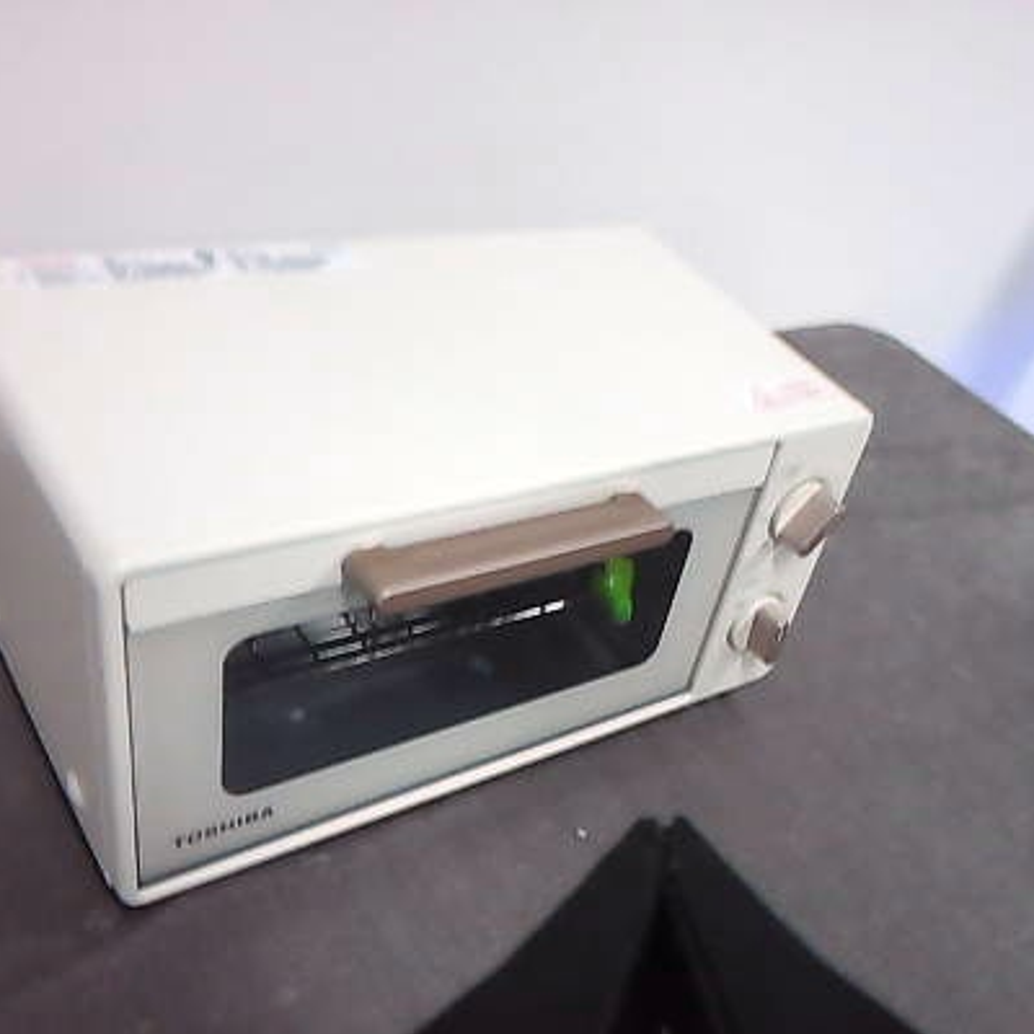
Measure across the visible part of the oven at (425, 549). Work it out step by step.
True size ≈ 26.7 cm
Edge pixels: (389, 242), (454, 789)
Size in pixels = √((454 - 389)² + (789 - 242)²) = 551 px
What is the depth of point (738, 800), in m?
0.635
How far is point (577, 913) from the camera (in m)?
0.105
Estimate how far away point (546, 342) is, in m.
0.542
